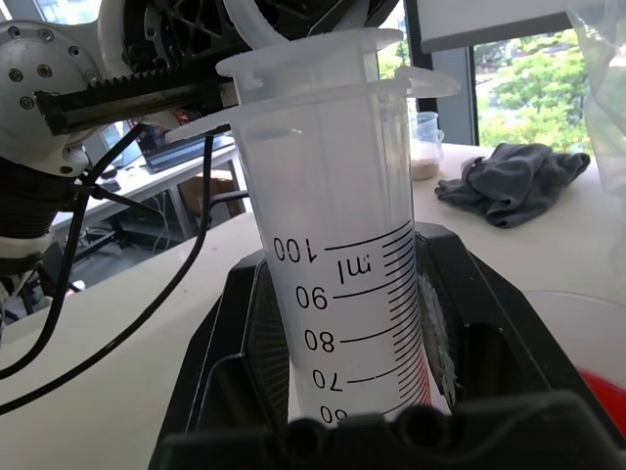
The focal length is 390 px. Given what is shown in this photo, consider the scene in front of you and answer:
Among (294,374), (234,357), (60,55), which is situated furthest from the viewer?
(60,55)

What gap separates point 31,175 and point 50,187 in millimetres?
12

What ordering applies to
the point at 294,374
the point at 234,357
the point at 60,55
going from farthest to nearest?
1. the point at 60,55
2. the point at 294,374
3. the point at 234,357

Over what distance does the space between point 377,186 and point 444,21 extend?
84.6cm

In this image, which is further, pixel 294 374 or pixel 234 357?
pixel 294 374

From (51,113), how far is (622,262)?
16.96 inches

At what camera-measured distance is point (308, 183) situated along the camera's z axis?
0.230 feet

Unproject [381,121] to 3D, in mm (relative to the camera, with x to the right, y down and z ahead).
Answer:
(13, -20, 69)

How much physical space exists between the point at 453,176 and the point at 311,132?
59.2 cm

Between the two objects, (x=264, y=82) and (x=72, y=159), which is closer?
(x=264, y=82)

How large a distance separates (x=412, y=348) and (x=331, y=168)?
4.3 cm

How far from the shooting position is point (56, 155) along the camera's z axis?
19.1 cm

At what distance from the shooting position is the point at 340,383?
0.082 meters

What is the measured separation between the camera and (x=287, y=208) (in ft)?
0.239

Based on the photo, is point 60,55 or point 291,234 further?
point 60,55

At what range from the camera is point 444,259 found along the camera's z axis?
74mm

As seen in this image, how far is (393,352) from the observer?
8.0 centimetres

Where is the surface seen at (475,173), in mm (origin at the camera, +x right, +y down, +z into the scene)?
(206, -75, 469)

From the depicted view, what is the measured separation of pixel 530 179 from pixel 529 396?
0.487 metres

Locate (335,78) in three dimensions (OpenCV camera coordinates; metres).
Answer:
(0.005, -0.028, 0.069)

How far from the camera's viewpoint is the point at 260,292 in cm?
7.6

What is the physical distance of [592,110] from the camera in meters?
0.290

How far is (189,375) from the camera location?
0.061 meters
